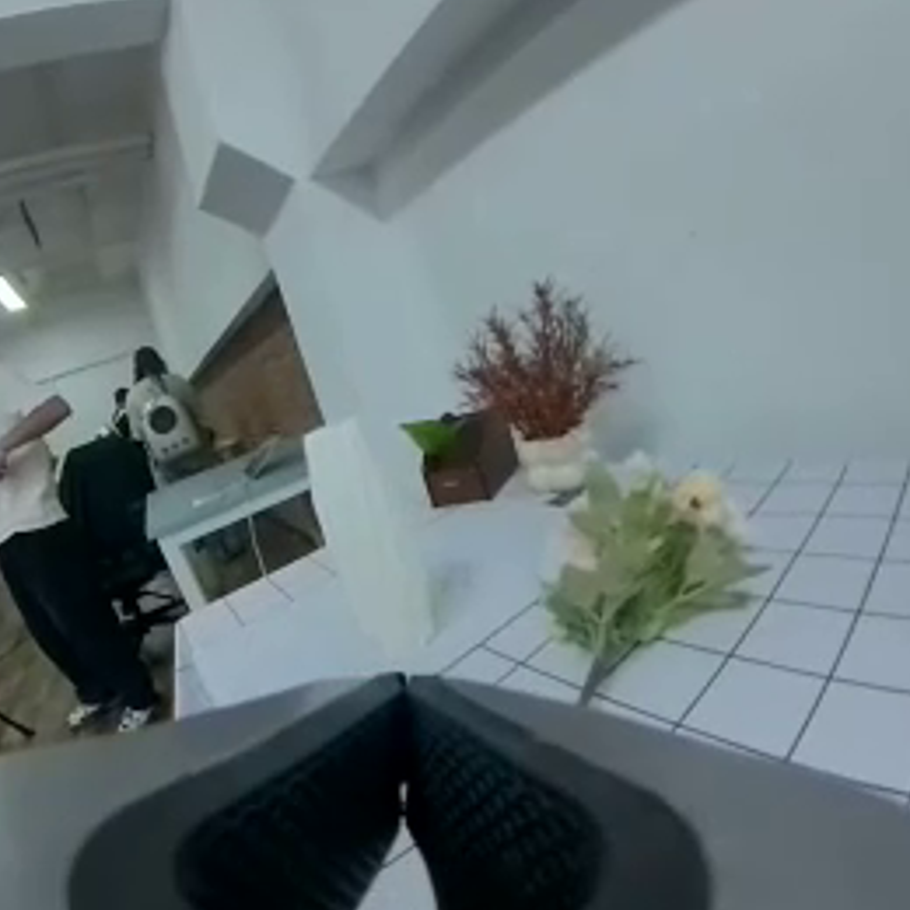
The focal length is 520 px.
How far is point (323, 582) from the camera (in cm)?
66.0
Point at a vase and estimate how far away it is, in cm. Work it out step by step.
Location: (365, 523)
Edges: (334, 560), (412, 529)
Apparent size = sqrt((412 - 334)**2 + (560 - 529)**2) = 84 px
Physical size ~ 7.2 cm
Distance = focal length * physical size / apparent size = 520 * 7.2 / 84 = 44.6 cm
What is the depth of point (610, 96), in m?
0.65
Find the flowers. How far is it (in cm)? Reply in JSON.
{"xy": [638, 547], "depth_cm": 33.9}
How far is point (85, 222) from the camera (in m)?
4.14
